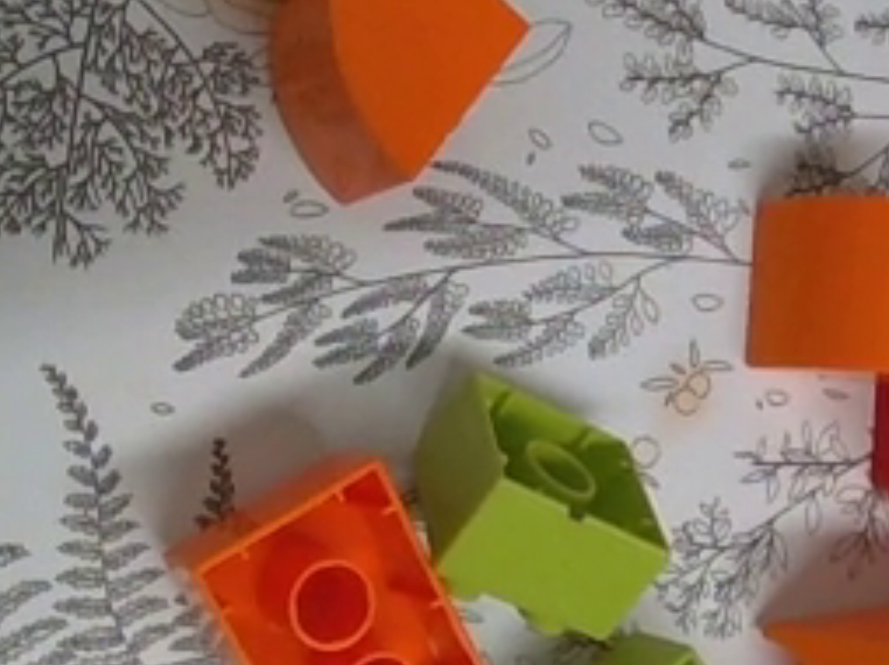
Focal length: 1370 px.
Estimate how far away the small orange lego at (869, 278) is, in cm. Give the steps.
Real size ≈ 3.1 cm
Opposite edges: (864, 371), (875, 197)
Apparent size = √((875 - 864)² + (371 - 197)²) = 174 px
Depth = focal length · real size / apparent size = 1370 · 3.1 / 174 = 24.4 cm
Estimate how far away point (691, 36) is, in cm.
25.6
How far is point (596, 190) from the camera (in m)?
0.25
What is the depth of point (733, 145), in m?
0.26
